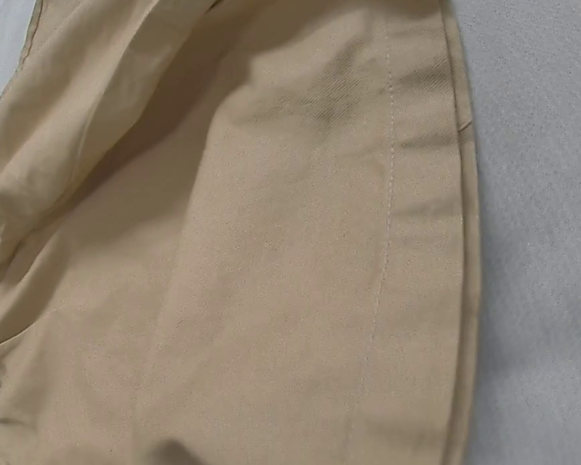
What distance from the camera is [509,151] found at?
0.100 m

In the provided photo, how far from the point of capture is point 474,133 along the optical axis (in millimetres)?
106

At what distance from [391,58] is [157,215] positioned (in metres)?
0.115

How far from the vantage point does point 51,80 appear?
6.51 inches

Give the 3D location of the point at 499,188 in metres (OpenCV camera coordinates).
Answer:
(0.062, -0.015, 0.100)

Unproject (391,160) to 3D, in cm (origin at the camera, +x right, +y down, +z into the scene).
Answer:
(3.1, -2.3, 11.0)

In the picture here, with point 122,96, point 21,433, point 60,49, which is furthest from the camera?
point 21,433

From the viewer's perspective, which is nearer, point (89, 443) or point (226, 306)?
point (226, 306)

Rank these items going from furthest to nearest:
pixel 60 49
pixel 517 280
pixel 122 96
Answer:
pixel 60 49 → pixel 122 96 → pixel 517 280

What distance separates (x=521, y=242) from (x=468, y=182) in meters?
0.023

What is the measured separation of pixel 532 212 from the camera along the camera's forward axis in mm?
95

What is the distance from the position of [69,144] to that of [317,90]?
0.102m

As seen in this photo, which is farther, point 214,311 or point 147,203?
point 147,203

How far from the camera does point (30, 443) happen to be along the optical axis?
0.200 m

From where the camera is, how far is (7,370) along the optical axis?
0.217m

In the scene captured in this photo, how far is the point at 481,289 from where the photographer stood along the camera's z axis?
0.326 feet

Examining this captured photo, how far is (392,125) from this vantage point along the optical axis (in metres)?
0.116

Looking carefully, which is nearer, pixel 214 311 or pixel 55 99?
pixel 214 311

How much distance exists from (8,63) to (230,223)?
38.0 cm

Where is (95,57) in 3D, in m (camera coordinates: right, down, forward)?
(-0.091, -0.092, 0.153)

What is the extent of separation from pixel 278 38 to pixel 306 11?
0.016 metres

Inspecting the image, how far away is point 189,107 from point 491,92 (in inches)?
4.75

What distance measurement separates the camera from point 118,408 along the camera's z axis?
162mm
